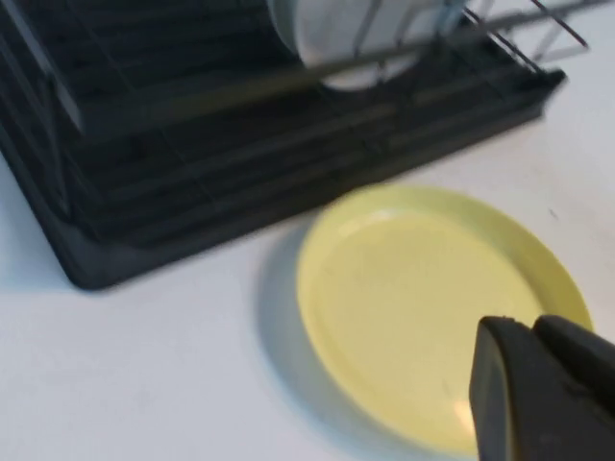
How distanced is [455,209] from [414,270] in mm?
61

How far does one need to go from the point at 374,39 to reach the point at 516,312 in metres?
0.21

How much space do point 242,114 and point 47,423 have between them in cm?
23.8

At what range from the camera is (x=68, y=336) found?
310mm

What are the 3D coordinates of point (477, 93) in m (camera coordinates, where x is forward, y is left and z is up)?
(0.481, -0.144, 0.119)

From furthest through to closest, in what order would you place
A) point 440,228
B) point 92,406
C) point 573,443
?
point 440,228, point 92,406, point 573,443

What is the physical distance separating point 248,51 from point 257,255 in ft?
0.61

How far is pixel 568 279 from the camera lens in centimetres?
37.8

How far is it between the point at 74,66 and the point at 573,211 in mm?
375

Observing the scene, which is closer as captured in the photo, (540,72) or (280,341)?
(280,341)

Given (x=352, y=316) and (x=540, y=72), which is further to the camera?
(x=540, y=72)

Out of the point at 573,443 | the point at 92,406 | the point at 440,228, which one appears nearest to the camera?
the point at 573,443

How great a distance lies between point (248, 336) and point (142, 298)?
0.06 meters

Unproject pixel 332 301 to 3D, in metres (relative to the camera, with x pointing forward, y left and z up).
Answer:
(0.349, -0.019, -0.038)

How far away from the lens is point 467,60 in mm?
508

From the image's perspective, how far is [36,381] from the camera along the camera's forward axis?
0.29 metres

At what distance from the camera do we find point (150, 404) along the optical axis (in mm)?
295

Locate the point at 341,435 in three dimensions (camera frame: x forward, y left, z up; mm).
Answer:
(300, -21, -102)

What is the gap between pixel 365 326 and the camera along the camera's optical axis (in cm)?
34.3

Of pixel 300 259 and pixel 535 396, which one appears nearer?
pixel 535 396

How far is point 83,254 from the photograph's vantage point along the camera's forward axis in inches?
12.43

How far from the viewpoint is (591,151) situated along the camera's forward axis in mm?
487

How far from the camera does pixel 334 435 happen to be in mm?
300
